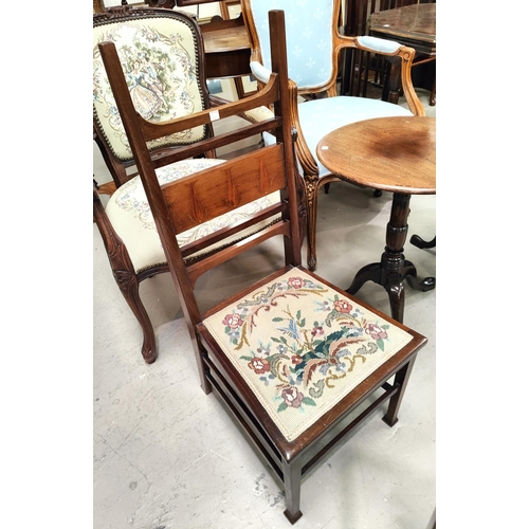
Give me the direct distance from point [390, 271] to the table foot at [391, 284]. 0.05m
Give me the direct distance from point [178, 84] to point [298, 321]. 1.23m
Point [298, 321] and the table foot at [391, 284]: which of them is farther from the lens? the table foot at [391, 284]
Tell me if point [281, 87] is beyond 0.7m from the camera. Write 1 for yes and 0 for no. 1
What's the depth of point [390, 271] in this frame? 1.98m
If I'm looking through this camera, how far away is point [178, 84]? 2.09m
